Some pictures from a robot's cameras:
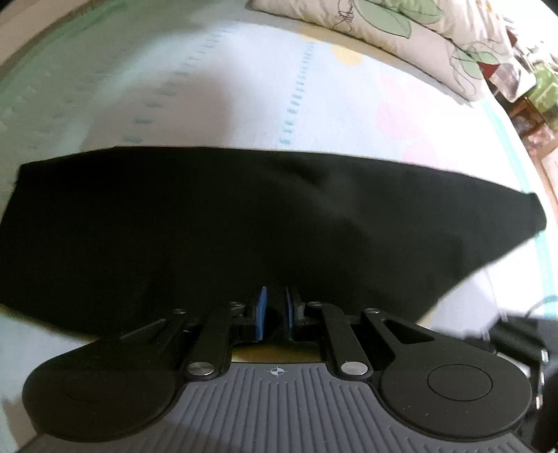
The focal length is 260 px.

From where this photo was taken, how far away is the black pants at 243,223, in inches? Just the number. 7
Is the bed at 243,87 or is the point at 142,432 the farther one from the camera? bed at 243,87
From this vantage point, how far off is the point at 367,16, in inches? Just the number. 14
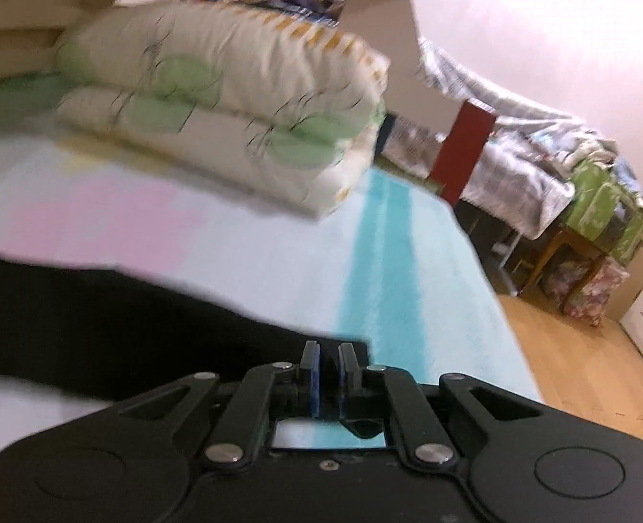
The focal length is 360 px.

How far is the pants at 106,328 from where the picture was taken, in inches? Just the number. 10
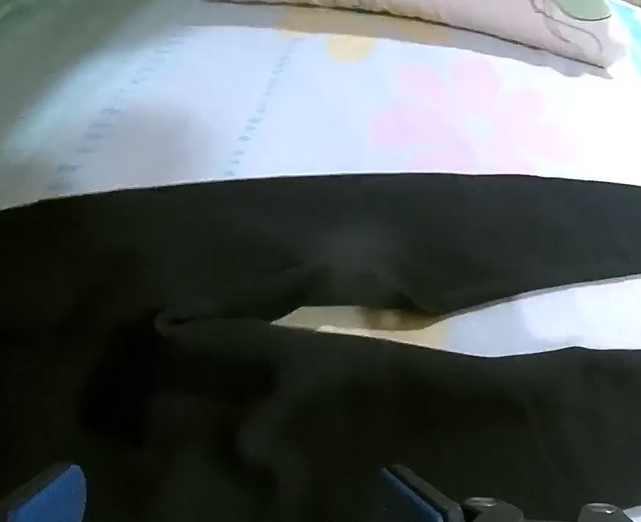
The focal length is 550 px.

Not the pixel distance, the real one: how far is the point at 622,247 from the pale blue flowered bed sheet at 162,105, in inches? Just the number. 18
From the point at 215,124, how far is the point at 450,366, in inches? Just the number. 12
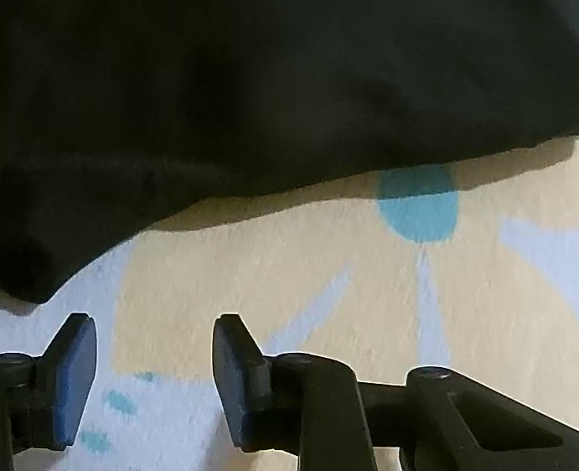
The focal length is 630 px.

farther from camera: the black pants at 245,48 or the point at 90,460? black pants at 245,48
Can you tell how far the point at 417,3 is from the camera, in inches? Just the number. 11
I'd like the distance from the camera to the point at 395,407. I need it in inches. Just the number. 4
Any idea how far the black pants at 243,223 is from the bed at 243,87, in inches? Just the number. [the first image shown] 7
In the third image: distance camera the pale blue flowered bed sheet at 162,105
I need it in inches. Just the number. 21
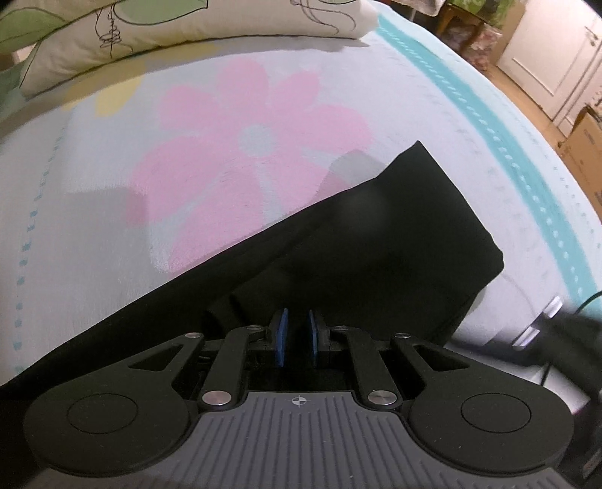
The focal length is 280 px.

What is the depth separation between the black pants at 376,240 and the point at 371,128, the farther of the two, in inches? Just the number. 4
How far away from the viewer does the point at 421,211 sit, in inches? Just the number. 7
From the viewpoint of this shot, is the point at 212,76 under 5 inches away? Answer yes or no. no
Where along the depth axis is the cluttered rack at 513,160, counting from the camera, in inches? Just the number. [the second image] 48
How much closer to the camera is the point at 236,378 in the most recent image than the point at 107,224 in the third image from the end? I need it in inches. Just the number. 13
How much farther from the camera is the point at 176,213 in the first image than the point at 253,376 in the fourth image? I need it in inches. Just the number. 3
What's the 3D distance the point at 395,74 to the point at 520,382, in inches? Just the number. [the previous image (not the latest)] 5
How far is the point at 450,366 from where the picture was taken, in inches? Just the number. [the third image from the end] 13
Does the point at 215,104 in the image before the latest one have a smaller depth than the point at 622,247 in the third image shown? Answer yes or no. yes
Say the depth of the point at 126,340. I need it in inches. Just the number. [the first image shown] 3
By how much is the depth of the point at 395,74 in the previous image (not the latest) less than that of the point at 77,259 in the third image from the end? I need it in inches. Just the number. 4
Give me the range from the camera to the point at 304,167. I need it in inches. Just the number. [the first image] 9
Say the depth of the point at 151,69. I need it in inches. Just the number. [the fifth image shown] 11
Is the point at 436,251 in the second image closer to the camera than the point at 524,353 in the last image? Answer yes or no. no
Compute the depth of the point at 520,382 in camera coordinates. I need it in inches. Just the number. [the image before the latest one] 9
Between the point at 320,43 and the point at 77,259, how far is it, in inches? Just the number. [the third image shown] 16
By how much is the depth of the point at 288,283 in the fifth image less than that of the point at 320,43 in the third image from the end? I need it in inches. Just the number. 19
